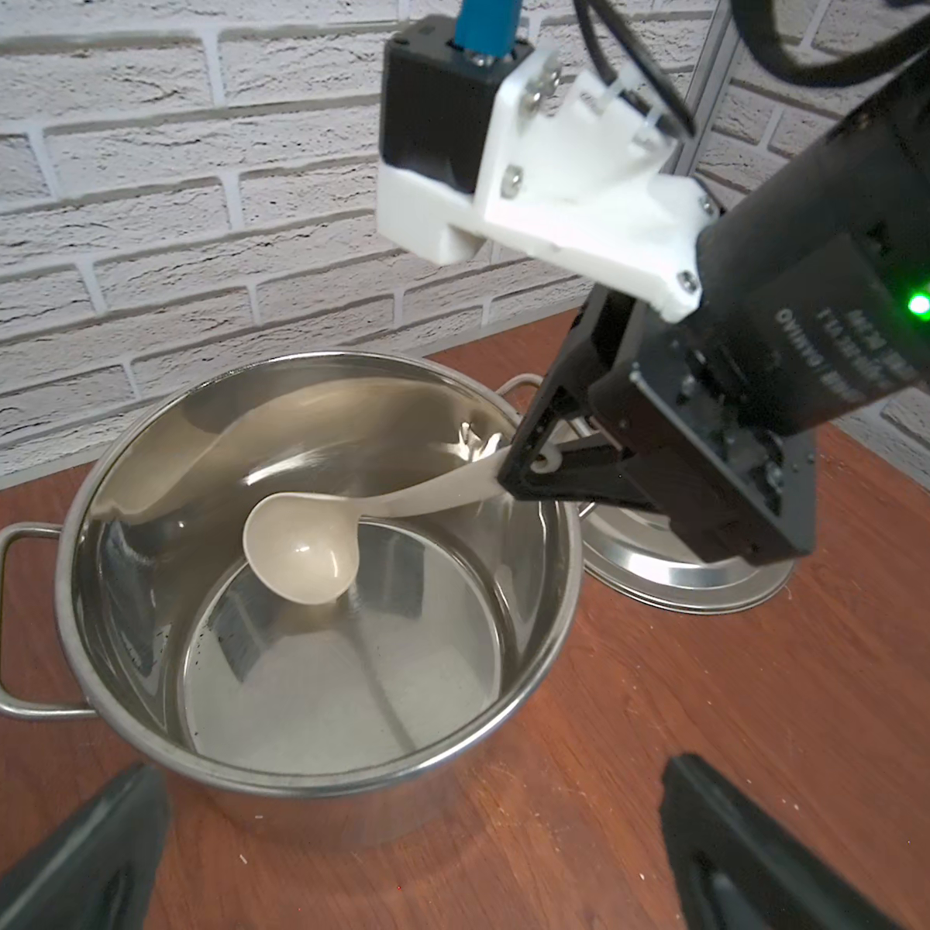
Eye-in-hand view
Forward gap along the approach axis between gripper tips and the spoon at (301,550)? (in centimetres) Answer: The spoon at (301,550): 25 centimetres.
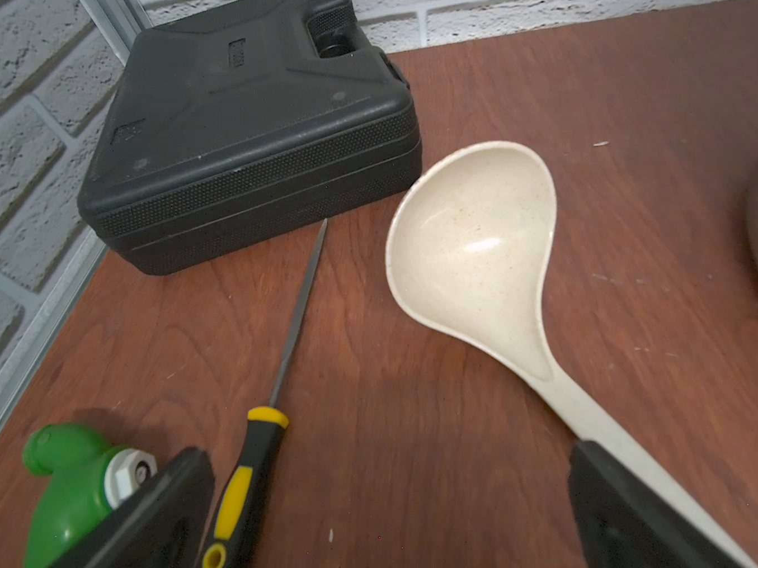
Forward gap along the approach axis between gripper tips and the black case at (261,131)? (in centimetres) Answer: The black case at (261,131): 14 centimetres.
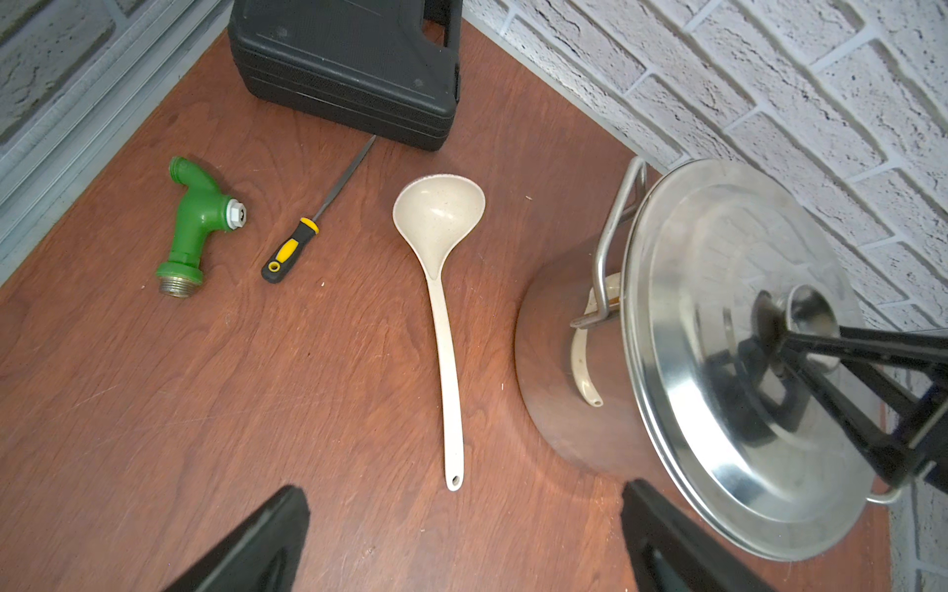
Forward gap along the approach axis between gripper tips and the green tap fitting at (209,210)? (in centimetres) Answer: The green tap fitting at (209,210): 20 centimetres.
